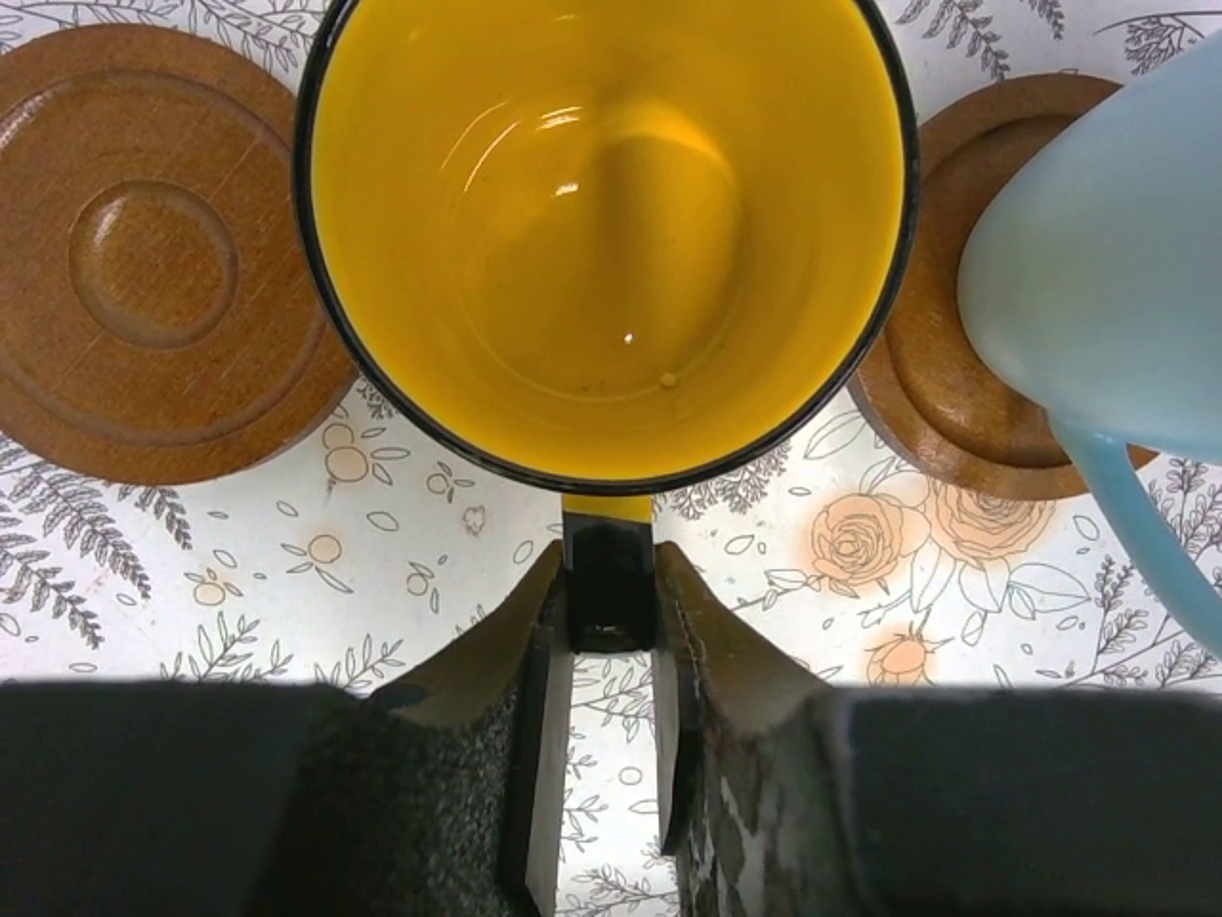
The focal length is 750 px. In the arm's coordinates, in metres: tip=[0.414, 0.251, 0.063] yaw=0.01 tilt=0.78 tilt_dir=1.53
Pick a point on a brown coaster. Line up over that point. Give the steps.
Brown coaster: at (172, 352)
Going straight down, the gripper lands at: (614, 560)
Gap right in the image ≈ -0.109 m
Gap up in the image ≈ 0.044 m
Image right, in the arm's axes = (cos(yaw), sin(yaw)) = (cos(0.01), sin(0.01)) = (1.000, 0.010)
Image up, in the arm's axes = (-sin(yaw), cos(yaw)) = (-0.010, 1.000)
Move = gap right × image right + gap up × image up = -0.109 × (1.000, 0.010) + 0.044 × (-0.010, 1.000) = (-0.109, 0.043) m
Goal = tip + move = (0.414, 0.251) + (-0.109, 0.043) = (0.305, 0.294) m
Distance to move = √((-0.109)² + 0.043²) = 0.117 m
Lined up already (within 0.02 m)? 0.117 ≥ 0.02, so no
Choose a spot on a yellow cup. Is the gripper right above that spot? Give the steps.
Yellow cup: at (608, 228)
Going straight down, the gripper lands at: (614, 560)
Gap right in the image ≈ 0.000 m
Gap up in the image ≈ 0.070 m
Image right, in the arm's axes = (cos(yaw), sin(yaw)) = (cos(0.01), sin(0.01)) = (1.000, 0.010)
Image up, in the arm's axes = (-sin(yaw), cos(yaw)) = (-0.010, 1.000)
Move = gap right × image right + gap up × image up = 0.000 × (1.000, 0.010) + 0.070 × (-0.010, 1.000) = (-0.001, 0.070) m
Goal = tip + move = (0.414, 0.251) + (-0.001, 0.070) = (0.413, 0.321) m
Distance to move = √((-0.001)² + 0.070²) = 0.070 m
Lined up (within 0.02 m)? 0.070 ≥ 0.02, so no
